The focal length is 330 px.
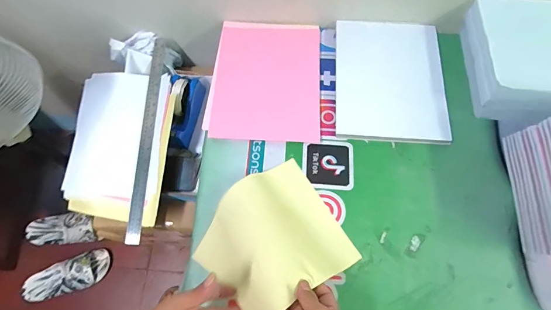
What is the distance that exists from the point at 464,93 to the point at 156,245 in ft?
3.645

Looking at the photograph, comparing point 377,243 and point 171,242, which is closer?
point 377,243

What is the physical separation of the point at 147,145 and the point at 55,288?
83.7 centimetres

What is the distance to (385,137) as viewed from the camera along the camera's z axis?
634 millimetres

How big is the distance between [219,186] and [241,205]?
5.8 cm

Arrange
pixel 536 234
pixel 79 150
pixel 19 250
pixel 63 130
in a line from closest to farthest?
1. pixel 536 234
2. pixel 79 150
3. pixel 63 130
4. pixel 19 250

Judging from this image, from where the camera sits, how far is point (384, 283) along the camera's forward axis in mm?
539

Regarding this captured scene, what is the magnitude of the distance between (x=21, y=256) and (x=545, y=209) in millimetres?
1541

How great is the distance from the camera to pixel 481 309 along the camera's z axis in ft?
1.730

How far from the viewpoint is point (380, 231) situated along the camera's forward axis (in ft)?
1.886

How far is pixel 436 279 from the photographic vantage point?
0.541m

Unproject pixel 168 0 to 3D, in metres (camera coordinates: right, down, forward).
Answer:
(-0.325, -0.470, 1.006)

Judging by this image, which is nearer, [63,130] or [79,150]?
[79,150]

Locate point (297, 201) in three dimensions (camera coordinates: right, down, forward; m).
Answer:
(0.039, 0.083, 0.589)

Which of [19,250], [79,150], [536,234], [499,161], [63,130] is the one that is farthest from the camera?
[19,250]

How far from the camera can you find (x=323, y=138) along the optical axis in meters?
0.637

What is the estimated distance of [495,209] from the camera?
0.586 meters

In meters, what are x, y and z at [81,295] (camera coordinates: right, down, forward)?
(-0.711, 0.514, 1.209)

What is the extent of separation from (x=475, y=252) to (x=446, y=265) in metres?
0.059

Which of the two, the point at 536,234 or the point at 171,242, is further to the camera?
the point at 171,242

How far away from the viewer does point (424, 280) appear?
1.776ft

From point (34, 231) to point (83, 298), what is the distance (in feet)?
1.002

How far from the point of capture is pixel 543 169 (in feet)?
1.751
